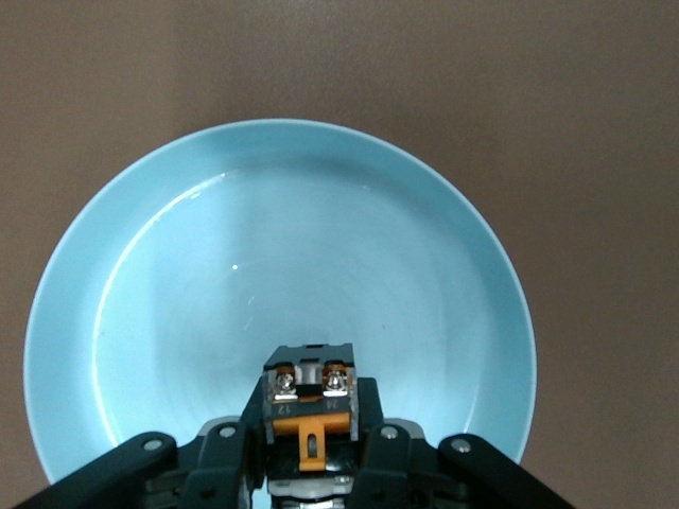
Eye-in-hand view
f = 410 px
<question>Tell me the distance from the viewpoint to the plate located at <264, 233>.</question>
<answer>The depth is 16.2 centimetres.</answer>
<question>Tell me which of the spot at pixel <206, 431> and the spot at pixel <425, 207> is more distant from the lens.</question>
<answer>The spot at pixel <425, 207> is farther.</answer>
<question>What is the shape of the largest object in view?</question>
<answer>Round</answer>
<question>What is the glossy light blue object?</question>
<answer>A plate</answer>
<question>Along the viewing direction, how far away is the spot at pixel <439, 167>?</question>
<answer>16.9 centimetres.</answer>
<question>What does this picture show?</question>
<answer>A black gripper holds a small black and orange electrical component with metal screws over a light blue plate on a brown surface.</answer>
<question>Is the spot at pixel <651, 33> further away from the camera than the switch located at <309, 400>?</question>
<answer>yes</answer>
